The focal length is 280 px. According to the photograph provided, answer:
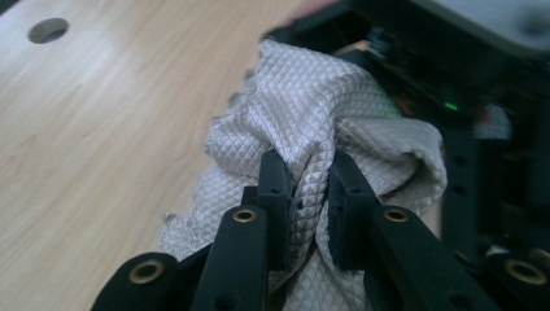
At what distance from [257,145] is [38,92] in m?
0.32

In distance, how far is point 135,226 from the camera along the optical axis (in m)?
0.23

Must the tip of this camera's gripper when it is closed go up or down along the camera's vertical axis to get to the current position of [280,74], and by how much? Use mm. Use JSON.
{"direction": "up", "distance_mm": 38}

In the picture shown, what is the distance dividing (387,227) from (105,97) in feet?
1.06

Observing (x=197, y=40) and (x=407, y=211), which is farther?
(x=197, y=40)

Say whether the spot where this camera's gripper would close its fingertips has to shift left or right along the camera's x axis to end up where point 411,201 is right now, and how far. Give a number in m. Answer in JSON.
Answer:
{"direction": "right", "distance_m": 0.040}

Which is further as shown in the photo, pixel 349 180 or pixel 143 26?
pixel 143 26

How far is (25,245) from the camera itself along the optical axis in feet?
0.75

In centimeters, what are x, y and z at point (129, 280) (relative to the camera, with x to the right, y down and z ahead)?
(-2.9, 2.5, 5.6)

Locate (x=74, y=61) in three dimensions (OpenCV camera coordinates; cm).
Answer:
(-23.5, -11.1, 32.9)

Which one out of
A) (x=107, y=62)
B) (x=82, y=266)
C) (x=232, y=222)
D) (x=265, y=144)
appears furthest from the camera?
(x=107, y=62)

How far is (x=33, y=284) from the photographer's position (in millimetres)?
215

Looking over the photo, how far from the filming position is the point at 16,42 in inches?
13.68

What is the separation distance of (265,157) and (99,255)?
0.20 meters

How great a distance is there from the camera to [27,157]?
269 millimetres

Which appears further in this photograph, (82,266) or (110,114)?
(110,114)

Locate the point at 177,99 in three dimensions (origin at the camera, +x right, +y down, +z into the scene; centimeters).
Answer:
(-10.3, -5.9, 29.7)

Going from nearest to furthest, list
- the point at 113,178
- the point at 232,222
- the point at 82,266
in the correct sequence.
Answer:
the point at 232,222 < the point at 82,266 < the point at 113,178

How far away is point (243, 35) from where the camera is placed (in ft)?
1.12

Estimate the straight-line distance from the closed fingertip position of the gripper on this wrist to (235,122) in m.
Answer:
0.04

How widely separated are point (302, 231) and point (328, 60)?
0.06 m

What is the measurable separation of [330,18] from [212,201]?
0.10m

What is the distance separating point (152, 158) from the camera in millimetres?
264

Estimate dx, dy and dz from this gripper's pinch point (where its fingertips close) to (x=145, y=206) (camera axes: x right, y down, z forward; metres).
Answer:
(-0.121, 0.038, 0.130)

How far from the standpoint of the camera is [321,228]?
9.2cm

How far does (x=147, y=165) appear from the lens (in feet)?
0.86

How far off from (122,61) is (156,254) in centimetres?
33.1
